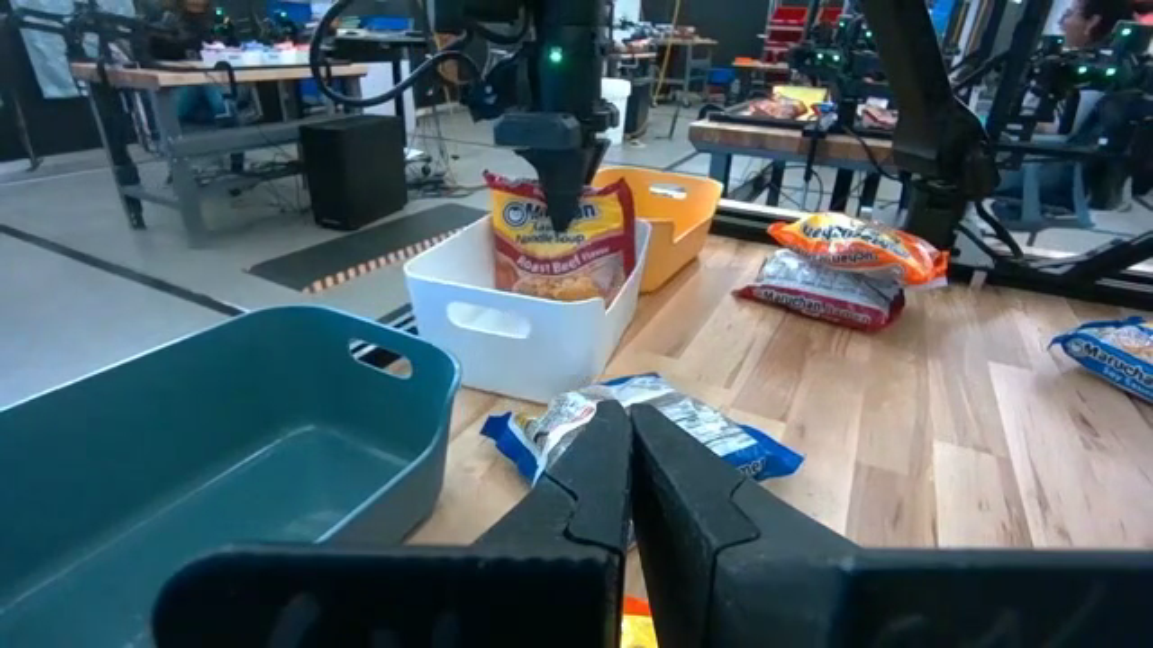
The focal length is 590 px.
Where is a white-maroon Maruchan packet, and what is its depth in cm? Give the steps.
Pixel: (820, 292)
Endpoints: (760, 273), (899, 311)
Size in the image = sqrt((899 - 760)^2 + (311 - 273)^2) = 144 px
Physical size: about 12.6 cm
Distance from the camera = focal length * physical size / size in the image = 590 * 12.6 / 144 = 51.6 cm
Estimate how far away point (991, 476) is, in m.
0.348
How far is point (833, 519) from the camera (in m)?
0.311
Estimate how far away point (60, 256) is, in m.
2.917
